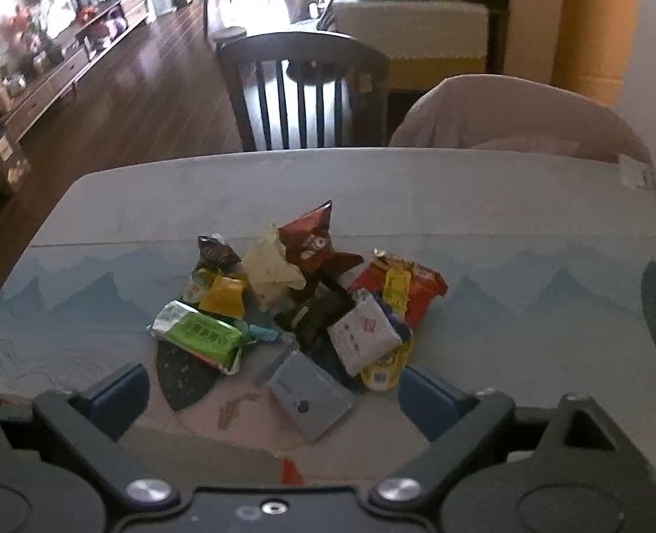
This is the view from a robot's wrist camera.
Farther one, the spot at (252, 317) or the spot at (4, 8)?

spot at (4, 8)

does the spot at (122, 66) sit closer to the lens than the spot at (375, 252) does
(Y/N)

N.

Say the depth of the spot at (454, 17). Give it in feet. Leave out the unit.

5.2

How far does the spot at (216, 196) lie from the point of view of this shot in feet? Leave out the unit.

1.9

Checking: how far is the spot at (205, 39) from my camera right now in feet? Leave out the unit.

10.4

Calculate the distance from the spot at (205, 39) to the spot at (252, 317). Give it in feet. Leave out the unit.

11.5

